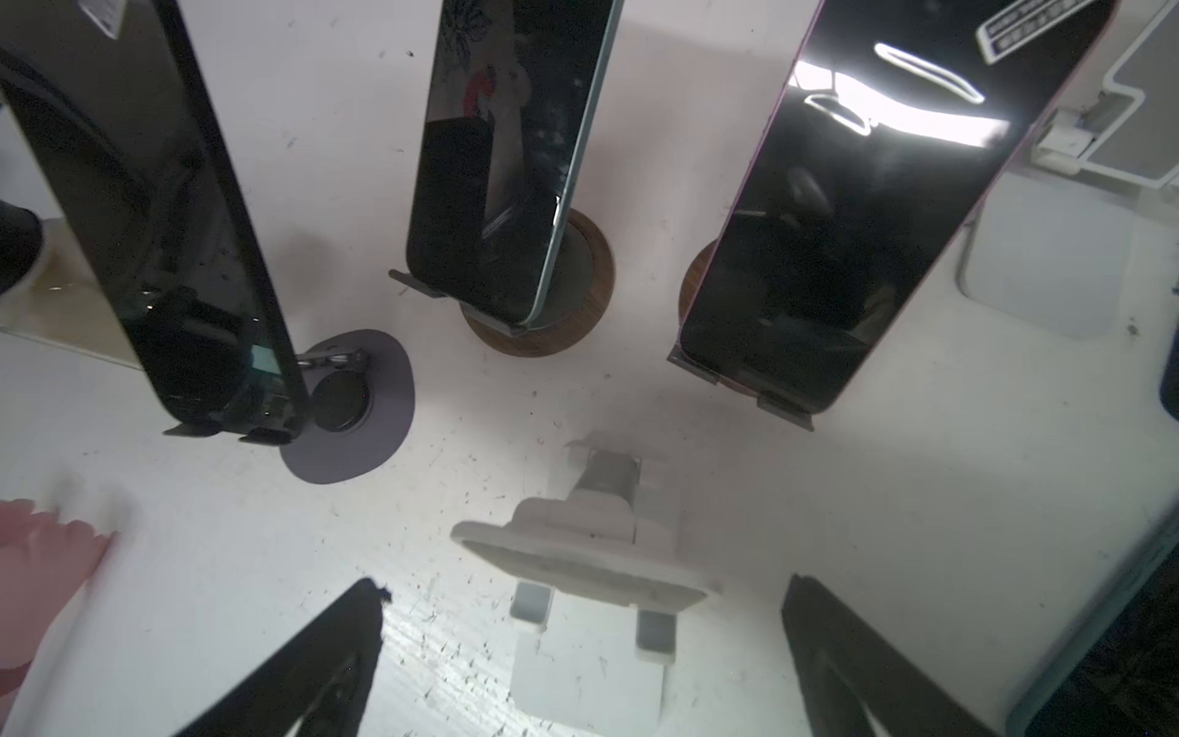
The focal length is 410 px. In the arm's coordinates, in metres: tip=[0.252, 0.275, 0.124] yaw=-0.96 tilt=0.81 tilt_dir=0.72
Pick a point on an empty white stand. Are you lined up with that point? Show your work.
Empty white stand: pixel (594, 561)
Spot straight below the gripper: (608, 556)
Gap right in the picture ≈ 0.002 m
Gap up in the picture ≈ 0.007 m
Picture right, in the arm's axes = (cos(yaw), sin(yaw)) = (cos(-0.96), sin(-0.96)) = (0.574, -0.819)
Picture up, in the arm's axes = (-sin(yaw), cos(yaw)) = (0.819, 0.574)
Move = gap right × picture right + gap up × picture up = 0.002 × (0.574, -0.819) + 0.007 × (0.819, 0.574) = (0.007, 0.002) m
Goal = tip + move = (0.252, 0.275) + (0.007, 0.002) = (0.259, 0.277) m
Distance to move = √(0.007² + 0.002²) = 0.007 m
Lined up (within 0.02 m)? 0.007 < 0.02, so yes
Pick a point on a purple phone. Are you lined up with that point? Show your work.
Purple phone: pixel (860, 222)
Spot straight below the gripper: (608, 556)
Gap right in the picture ≈ 0.095 m
Gap up in the picture ≈ 0.108 m
Picture right, in the arm's axes = (cos(yaw), sin(yaw)) = (cos(-0.96), sin(-0.96)) = (0.574, -0.819)
Picture up, in the arm's axes = (-sin(yaw), cos(yaw)) = (0.819, 0.574)
Move = gap right × picture right + gap up × picture up = 0.095 × (0.574, -0.819) + 0.108 × (0.819, 0.574) = (0.143, -0.016) m
Goal = tip + move = (0.252, 0.275) + (0.143, -0.016) = (0.395, 0.259) m
Distance to move = √(0.143² + (-0.016)²) = 0.144 m
Lined up (within 0.02 m)? 0.144 ≥ 0.02, so no
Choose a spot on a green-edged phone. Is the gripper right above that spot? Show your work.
Green-edged phone: pixel (498, 160)
Spot straight below the gripper: (608, 556)
Gap right in the picture ≈ -0.037 m
Gap up in the picture ≈ 0.142 m
Picture right, in the arm's axes = (cos(yaw), sin(yaw)) = (cos(-0.96), sin(-0.96)) = (0.574, -0.819)
Picture up, in the arm's axes = (-sin(yaw), cos(yaw)) = (0.819, 0.574)
Move = gap right × picture right + gap up × picture up = -0.037 × (0.574, -0.819) + 0.142 × (0.819, 0.574) = (0.095, 0.112) m
Goal = tip + move = (0.252, 0.275) + (0.095, 0.112) = (0.347, 0.387) m
Distance to move = √(0.095² + 0.112²) = 0.147 m
Lined up (within 0.02 m)? 0.147 ≥ 0.02, so no
